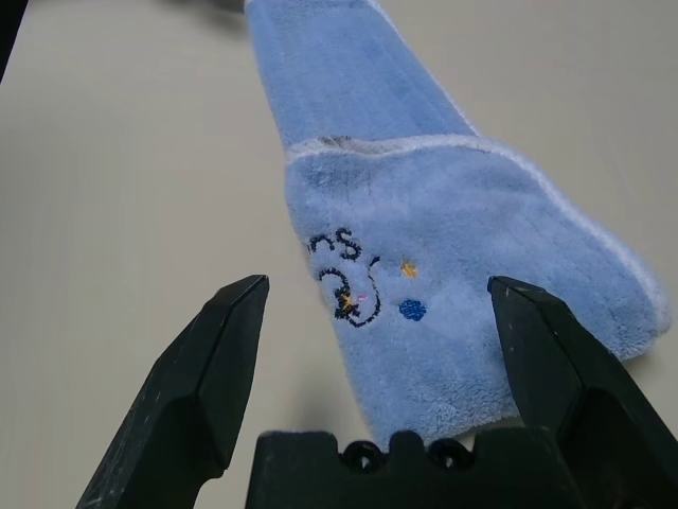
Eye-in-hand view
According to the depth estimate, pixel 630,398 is 7.1 centimeters from the camera.
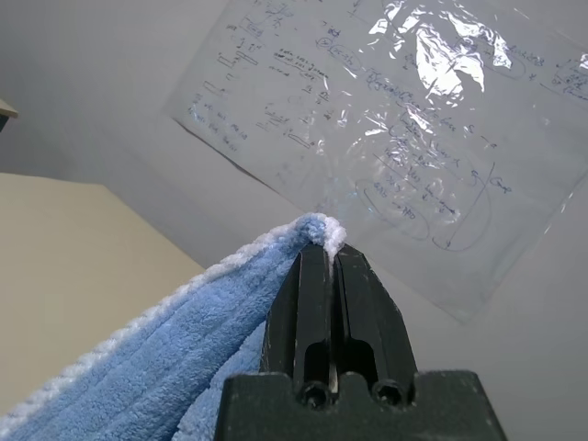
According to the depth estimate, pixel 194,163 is 94.5 centimeters from the camera.
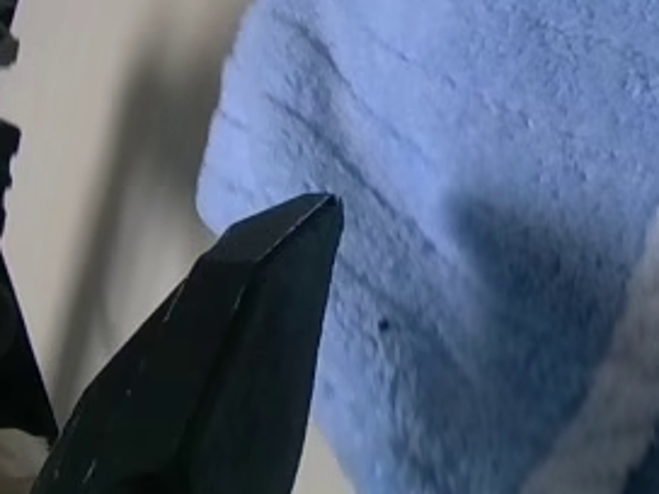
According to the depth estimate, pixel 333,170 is 18.2 centimeters from the camera.
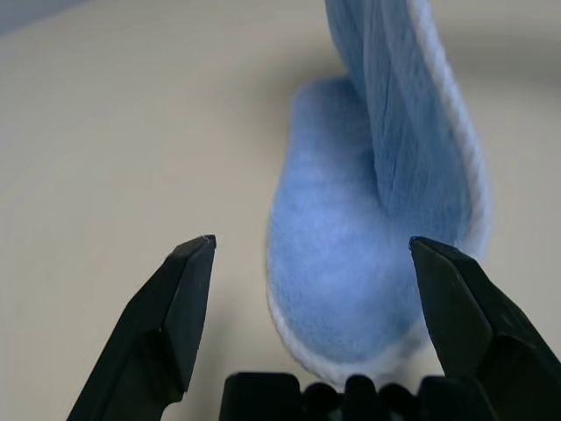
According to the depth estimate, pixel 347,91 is 30.0 centimeters from the camera.
